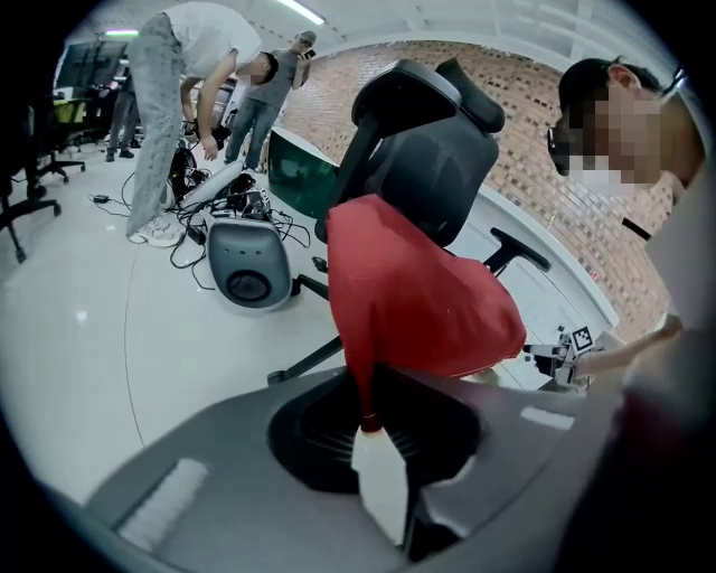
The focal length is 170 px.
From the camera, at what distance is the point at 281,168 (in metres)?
1.397

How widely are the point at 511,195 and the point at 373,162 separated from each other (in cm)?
109.6

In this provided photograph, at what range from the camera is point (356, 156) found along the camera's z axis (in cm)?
23.3

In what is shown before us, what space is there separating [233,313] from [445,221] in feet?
2.617

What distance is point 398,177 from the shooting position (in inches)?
17.65

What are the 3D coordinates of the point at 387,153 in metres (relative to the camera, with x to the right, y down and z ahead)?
(0.069, -0.370, 0.413)

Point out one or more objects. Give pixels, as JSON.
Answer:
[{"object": "cloth", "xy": [414, 292]}]

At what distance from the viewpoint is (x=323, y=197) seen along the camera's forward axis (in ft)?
4.432

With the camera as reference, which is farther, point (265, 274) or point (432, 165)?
point (265, 274)

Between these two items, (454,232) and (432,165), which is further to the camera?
(454,232)

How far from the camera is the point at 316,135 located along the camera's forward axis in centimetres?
192.3

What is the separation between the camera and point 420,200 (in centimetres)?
50.0

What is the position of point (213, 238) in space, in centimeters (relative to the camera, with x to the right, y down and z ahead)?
(-58.6, -17.1, 51.9)

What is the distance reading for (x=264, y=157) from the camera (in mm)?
1882

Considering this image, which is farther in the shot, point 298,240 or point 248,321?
point 298,240

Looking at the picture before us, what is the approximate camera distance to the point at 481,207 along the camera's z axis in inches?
25.19

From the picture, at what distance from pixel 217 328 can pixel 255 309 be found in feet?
0.452

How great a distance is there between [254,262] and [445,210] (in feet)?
2.552
